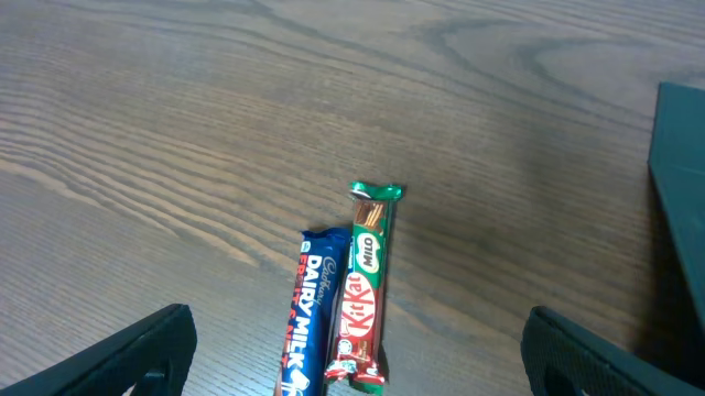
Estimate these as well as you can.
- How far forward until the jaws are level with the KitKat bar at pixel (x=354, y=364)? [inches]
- About 3.5 in, forward only.
